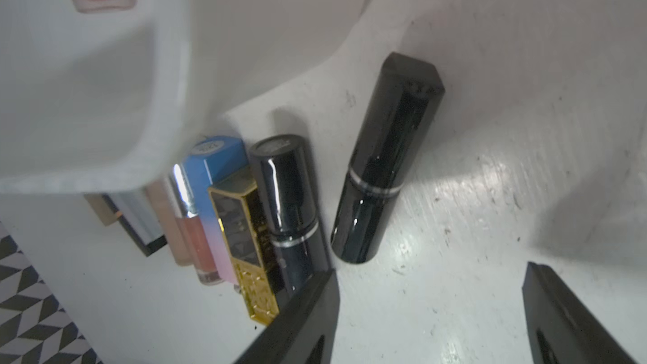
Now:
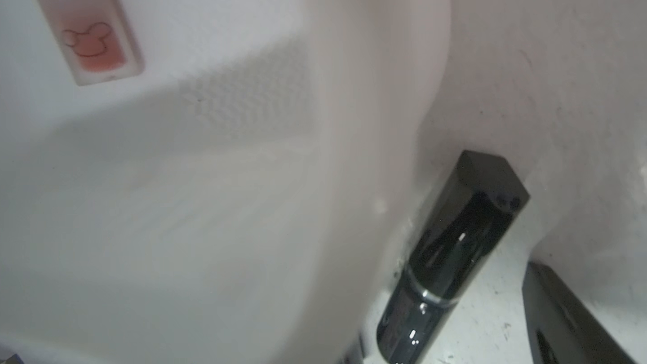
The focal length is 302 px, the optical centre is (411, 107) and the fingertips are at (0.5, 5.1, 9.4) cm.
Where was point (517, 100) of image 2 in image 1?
[441, 8]
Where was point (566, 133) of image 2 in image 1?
[483, 36]
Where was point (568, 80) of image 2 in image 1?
out of view
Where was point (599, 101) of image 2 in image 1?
[508, 2]
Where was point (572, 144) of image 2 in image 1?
[488, 46]
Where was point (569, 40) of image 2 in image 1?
out of view
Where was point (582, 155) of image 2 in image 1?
[497, 57]
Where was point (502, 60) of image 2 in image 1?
out of view
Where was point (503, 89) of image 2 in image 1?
out of view
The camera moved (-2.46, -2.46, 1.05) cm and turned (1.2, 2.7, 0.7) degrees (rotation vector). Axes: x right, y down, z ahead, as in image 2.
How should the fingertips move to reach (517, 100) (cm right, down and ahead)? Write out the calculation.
In image 1: (441, 8)
Lens distortion: small
Corrected for the turn = (441, 8) rotated by (-1.2, -2.7, -0.7) degrees = (425, 15)
Shift in x = 425 − 517 = -92 px
Pixels from centre = 425 − 411 = 14 px
Depth = (focal length × move right − pixels from centre × move ahead) ÷ shift = (302 × (-2.46) − 14 × 1.05) ÷ (-92) = (-742.92 − 14.7) ÷ (-92) = -757.62 ÷ (-92) = 8.2 cm
Right of the camera = (x − centre x) × depth ÷ focal length = (517 − 411) × 8.2 ÷ 302 = 2.9 cm
Down from the camera = (y − centre y) × depth ÷ focal length = (100 − 107) × 8.2 ÷ 302 = -0.2 cm
Offset = (right, down, depth) − fingertips = (2.9, -0.2, 8.2) − (0.5, 5.1, 9.4) = (2.4, -5.3, -1.2) cm
Between the fingers? no
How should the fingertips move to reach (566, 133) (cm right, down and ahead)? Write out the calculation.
In image 1: (483, 36)
Lens distortion: small
Corrected for the turn = (483, 36) rotated by (-1.2, -2.7, -0.7) degrees = (467, 43)
Shift in x = 467 − 566 = -99 px
Pixels from centre = 467 − 411 = 56 px
Depth = (focal length × move right − pixels from centre × move ahead) ÷ shift = (302 × (-2.46) − 56 × 1.05) ÷ (-99) = (-742.92 − 58.8) ÷ (-99) = -801.72 ÷ (-99) = 8.1 cm
Right of the camera = (x − centre x) × depth ÷ focal length = (566 − 411) × 8.1 ÷ 302 = 4.2 cm
Down from the camera = (y − centre y) × depth ÷ focal length = (133 − 107) × 8.1 ÷ 302 = 0.7 cm
Offset = (right, down, depth) − fingertips = (4.2, 0.7, 8.1) − (0.5, 5.1, 9.4) = (3.7, -4.4, -1.3) cm
Between the fingers? no
